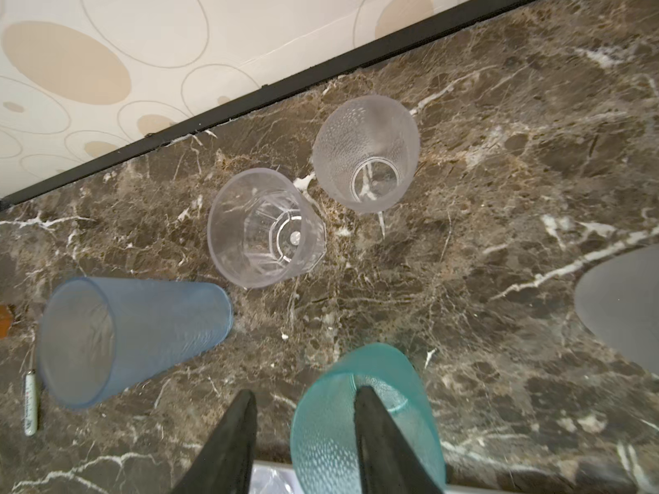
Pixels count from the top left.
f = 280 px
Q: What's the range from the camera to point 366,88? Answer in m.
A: 0.282 m.
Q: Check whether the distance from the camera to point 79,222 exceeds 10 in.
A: Yes
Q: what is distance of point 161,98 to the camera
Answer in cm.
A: 33.2 cm from the camera.
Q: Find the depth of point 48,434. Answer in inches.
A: 14.6 in or so.
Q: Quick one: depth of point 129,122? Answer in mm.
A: Its depth is about 361 mm.
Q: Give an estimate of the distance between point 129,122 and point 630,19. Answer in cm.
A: 52.1 cm
